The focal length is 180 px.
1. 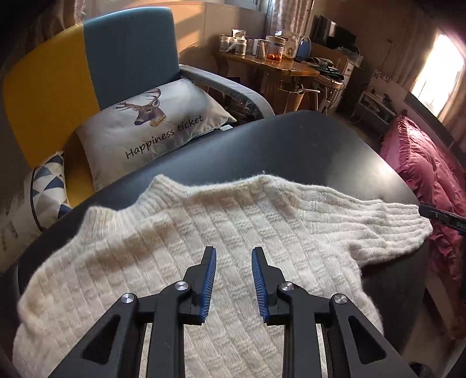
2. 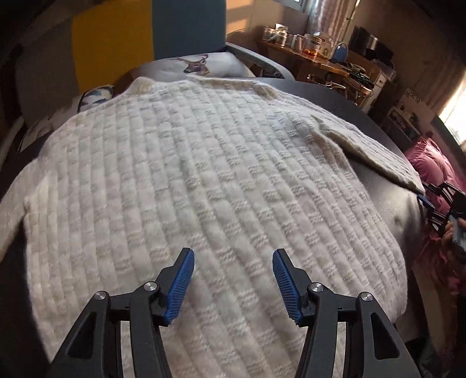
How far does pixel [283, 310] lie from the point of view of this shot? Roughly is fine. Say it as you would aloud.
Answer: One hundred eighteen millimetres
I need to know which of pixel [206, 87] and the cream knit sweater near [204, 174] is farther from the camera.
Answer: Pixel [206, 87]
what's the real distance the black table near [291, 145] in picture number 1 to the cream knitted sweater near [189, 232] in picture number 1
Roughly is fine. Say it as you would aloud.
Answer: Two hundred fifty-nine millimetres
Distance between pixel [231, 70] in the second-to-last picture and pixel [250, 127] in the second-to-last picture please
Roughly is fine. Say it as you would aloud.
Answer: Nine hundred sixty-six millimetres
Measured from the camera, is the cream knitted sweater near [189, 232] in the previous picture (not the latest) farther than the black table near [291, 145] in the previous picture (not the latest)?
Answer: No
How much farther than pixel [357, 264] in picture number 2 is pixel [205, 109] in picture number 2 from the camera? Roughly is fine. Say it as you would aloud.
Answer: Ninety-nine millimetres
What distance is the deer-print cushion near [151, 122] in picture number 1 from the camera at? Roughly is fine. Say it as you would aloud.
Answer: Four hundred fifty-nine millimetres
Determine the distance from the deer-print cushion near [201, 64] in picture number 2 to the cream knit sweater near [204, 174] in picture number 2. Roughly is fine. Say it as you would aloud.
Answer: Six hundred sixty-seven millimetres
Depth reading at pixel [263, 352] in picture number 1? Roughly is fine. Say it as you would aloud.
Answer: One hundred twenty-six millimetres
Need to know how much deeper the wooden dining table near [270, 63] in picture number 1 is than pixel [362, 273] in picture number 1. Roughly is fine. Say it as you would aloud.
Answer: Five hundred three millimetres
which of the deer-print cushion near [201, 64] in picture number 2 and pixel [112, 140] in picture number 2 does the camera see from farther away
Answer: The deer-print cushion near [201, 64] in picture number 2
